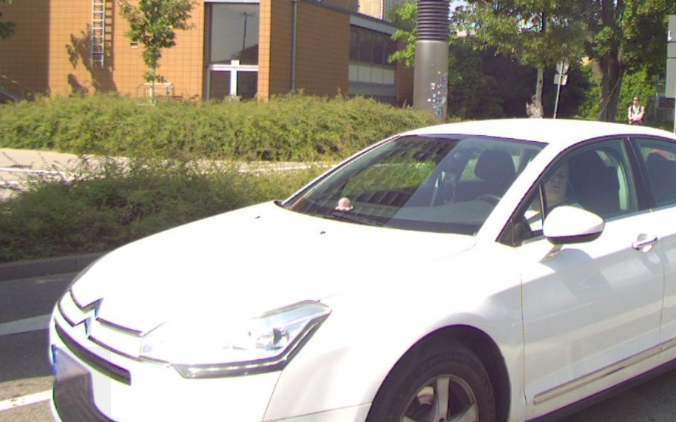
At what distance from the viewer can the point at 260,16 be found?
2451 cm

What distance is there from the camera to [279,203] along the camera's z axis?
4200 mm

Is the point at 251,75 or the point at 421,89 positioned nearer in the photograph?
the point at 421,89

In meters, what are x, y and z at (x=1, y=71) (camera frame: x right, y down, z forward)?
(-12.65, -5.08, 27.74)

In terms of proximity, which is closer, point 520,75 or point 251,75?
point 251,75

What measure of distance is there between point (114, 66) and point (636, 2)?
799 inches

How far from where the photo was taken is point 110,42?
2629 centimetres

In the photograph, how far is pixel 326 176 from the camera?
433 cm

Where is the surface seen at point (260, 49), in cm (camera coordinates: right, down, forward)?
(-264, -530, 2467)

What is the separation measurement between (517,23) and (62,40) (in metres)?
19.8

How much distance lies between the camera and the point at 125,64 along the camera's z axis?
26.2 m

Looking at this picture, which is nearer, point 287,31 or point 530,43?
point 530,43

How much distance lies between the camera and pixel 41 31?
88.9 ft

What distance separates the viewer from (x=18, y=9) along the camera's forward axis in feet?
89.3

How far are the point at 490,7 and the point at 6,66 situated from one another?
2149 centimetres

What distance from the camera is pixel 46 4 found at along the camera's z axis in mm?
26836

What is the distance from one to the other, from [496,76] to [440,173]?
4094cm

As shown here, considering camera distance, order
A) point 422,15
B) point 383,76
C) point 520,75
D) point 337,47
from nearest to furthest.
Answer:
point 422,15 < point 337,47 < point 383,76 < point 520,75

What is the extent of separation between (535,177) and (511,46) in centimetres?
1042

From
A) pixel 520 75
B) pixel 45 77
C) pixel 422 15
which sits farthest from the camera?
pixel 520 75

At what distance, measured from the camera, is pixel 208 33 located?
2553 centimetres

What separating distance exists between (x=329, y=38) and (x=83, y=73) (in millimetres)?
9231

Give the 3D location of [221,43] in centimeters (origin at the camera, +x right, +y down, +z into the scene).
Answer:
(-426, -590, 2657)
